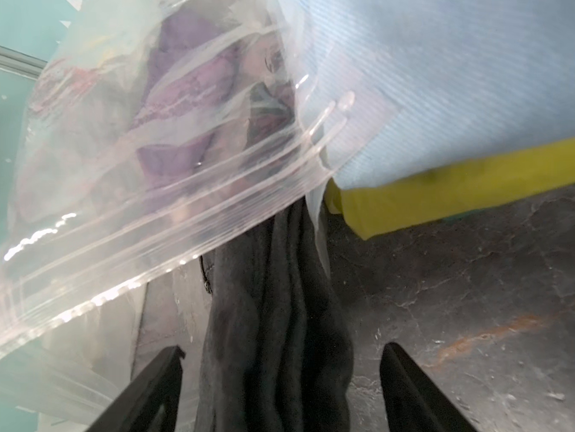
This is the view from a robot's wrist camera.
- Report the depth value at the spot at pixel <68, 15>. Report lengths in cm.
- 55.8 centimetres
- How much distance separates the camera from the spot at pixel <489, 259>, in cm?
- 15.2 centimetres
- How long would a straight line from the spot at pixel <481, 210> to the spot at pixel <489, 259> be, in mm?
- 24 millimetres
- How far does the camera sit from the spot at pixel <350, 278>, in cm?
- 21.0 centimetres
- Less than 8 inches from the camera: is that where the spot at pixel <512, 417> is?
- yes
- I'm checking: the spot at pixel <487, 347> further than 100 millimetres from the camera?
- yes
